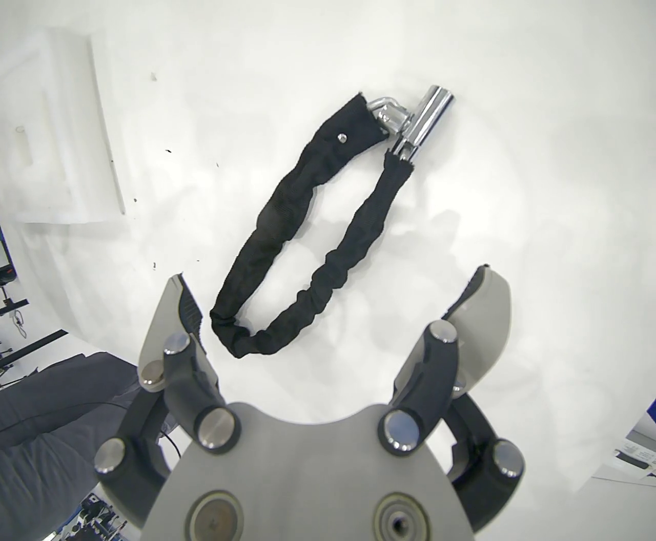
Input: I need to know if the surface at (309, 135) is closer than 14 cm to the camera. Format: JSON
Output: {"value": false}
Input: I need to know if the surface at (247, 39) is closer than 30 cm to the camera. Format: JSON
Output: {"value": true}
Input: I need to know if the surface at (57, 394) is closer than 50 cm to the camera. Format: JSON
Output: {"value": false}
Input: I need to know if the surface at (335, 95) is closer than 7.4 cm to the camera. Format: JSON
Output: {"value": false}
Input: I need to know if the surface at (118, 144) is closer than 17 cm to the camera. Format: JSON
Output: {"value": false}
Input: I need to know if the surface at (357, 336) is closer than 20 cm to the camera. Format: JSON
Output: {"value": false}
